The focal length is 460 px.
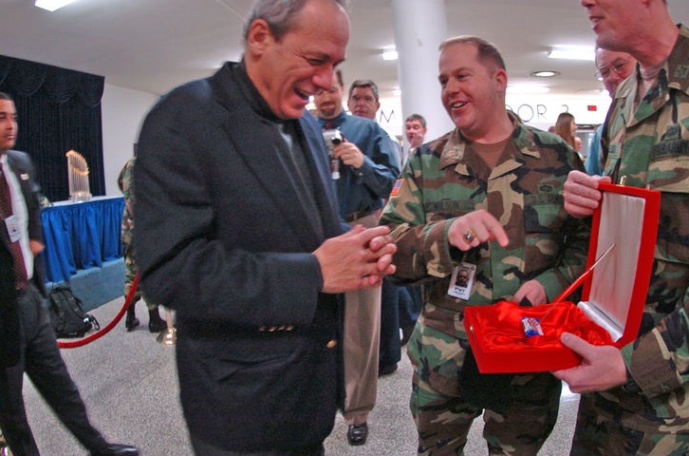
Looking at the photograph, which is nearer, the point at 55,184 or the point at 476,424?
the point at 476,424

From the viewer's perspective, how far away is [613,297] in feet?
3.51

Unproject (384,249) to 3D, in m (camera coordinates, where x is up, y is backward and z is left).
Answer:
(-0.04, -0.98, -0.08)

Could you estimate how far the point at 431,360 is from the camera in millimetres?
1632

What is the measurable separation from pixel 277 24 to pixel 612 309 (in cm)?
99

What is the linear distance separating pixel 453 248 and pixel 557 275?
42cm

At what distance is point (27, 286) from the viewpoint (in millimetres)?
2242

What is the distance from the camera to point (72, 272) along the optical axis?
5.69 meters

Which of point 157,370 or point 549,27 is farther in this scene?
point 549,27

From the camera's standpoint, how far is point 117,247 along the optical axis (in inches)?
276

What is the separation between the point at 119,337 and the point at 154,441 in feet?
6.73

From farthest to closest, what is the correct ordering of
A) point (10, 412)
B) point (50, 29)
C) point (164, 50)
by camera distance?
point (164, 50) > point (50, 29) > point (10, 412)

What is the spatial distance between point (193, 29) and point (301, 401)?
762 cm

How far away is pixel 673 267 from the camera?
3.75 ft

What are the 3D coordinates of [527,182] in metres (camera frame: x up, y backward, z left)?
(0.15, -1.55, -0.61)

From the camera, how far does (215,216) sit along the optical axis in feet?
3.17

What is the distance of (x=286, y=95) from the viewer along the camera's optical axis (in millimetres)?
1047

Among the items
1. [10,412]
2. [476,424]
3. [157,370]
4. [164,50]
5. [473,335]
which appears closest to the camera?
[473,335]

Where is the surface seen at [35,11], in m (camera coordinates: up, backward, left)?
(2.94, -5.97, 4.21)

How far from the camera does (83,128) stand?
32.8ft

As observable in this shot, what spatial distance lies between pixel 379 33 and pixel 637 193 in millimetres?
7840

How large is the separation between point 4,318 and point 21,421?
497mm

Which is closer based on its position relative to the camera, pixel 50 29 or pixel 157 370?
pixel 157 370
